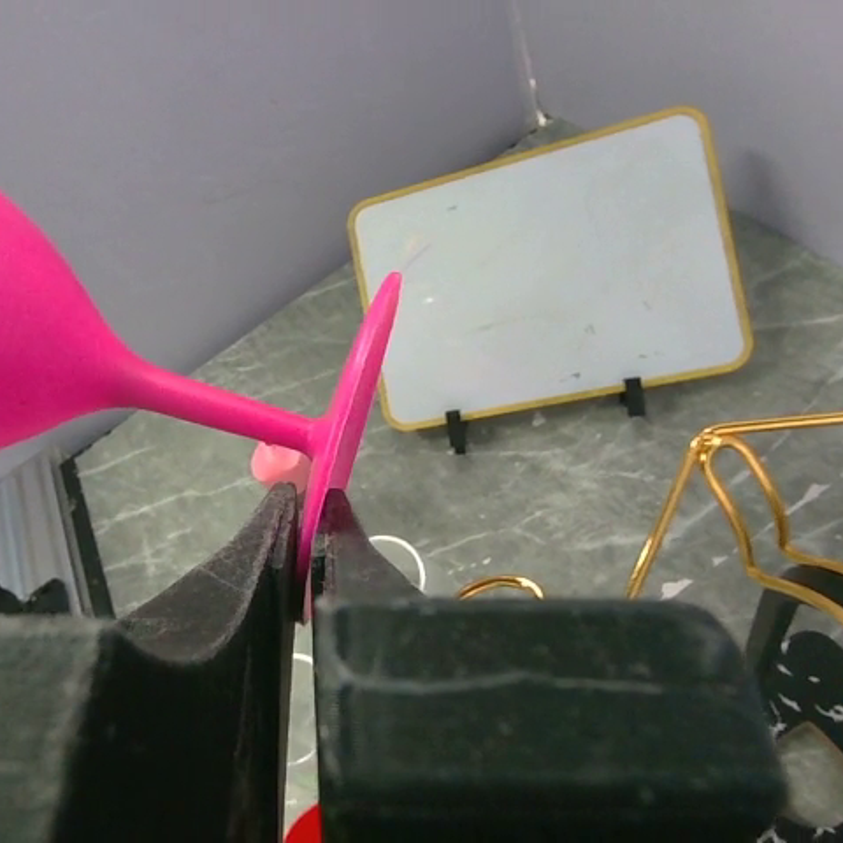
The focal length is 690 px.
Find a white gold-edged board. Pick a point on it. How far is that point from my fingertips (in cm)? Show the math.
Where the fingertips would meet: at (323, 494), depth: about 14.9 cm
White gold-edged board: at (568, 267), depth: about 56.8 cm
Forward = object depth - fingertip depth = 56.8 - 14.9 = 41.9 cm
Right of the fingertips: about 19.3 cm
Down from the fingertips: about -14.0 cm
Straight-line distance = sqrt(forward^2 + right^2 + down^2) = sqrt(41.9^2 + 19.3^2 + (-14.0)^2) = 48.2 cm
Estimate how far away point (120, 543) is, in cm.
72.0
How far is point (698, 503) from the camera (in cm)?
51.0
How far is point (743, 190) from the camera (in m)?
0.613
